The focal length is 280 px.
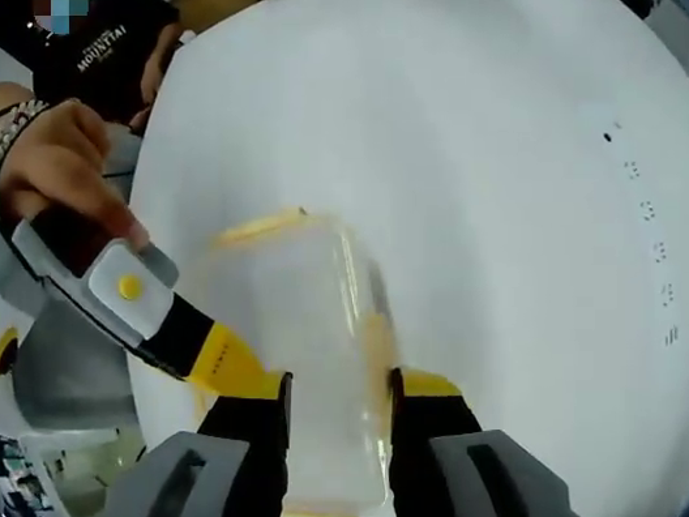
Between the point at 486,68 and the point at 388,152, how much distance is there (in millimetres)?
160

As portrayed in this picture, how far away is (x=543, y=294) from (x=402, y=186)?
14.1 centimetres

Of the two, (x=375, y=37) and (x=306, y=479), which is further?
(x=375, y=37)

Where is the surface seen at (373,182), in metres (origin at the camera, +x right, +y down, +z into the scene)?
(0.024, -0.062, 0.219)

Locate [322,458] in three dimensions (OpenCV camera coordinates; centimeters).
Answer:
(-1.6, 16.5, 18.3)

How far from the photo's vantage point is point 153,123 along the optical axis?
1.118ft

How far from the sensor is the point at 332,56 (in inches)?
10.42

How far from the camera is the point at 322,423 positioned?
7.48 inches

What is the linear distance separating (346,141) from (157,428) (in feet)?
1.254

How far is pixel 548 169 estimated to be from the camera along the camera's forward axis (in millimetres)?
182

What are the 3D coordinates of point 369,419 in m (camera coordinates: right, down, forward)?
(0.020, 0.121, 0.182)

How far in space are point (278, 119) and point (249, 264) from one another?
0.155 metres

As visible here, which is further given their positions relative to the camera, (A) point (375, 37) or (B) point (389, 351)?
(A) point (375, 37)

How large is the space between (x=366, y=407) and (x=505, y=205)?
18.8cm

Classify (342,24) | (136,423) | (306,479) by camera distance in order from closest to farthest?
(306,479)
(136,423)
(342,24)

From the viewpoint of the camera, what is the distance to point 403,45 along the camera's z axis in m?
0.245

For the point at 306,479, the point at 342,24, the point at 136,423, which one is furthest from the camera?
the point at 342,24

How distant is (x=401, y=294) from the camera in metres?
0.197

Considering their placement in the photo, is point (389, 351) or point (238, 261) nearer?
point (389, 351)

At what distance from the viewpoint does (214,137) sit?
282 mm

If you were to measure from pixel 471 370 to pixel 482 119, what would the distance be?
0.690 ft

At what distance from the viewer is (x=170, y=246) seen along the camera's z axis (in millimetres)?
265

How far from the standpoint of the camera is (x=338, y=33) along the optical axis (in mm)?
274
